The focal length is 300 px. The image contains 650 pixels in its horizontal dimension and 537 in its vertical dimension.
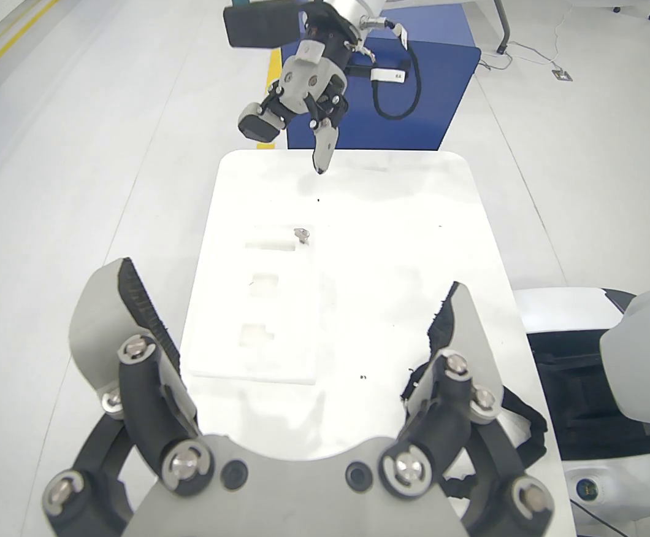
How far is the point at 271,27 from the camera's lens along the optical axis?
0.747 feet

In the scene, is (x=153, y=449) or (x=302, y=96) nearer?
(x=153, y=449)

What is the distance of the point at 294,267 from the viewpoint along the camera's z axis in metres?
0.530

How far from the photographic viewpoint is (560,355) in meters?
0.854

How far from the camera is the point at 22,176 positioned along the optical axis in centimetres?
141.8

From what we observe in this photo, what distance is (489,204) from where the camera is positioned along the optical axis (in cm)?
149.3

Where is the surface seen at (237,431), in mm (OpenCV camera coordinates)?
(-131, 243, 422)

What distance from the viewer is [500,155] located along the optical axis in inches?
65.40

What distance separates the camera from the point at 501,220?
1449 millimetres

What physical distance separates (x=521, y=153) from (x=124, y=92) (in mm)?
2469

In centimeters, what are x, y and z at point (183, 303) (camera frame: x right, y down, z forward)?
(-57.6, 14.2, 114.3)

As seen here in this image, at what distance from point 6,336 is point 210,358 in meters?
1.283

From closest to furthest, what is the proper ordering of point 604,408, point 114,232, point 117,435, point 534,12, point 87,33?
point 117,435 < point 604,408 < point 114,232 < point 87,33 < point 534,12

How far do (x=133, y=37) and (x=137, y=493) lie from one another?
9.882 feet

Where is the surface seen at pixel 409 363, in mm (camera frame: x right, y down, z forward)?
(138, 156, 492)

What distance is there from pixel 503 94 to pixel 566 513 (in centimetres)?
226.9

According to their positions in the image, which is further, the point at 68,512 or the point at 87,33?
the point at 87,33

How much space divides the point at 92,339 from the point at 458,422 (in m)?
0.103

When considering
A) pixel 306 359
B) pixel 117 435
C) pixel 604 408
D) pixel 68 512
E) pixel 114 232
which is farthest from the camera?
pixel 114 232

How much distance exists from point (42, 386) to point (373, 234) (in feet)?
4.294

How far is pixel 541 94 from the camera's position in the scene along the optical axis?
6.416 ft

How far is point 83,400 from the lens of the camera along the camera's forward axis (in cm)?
94.7

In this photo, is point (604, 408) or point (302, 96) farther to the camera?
point (604, 408)
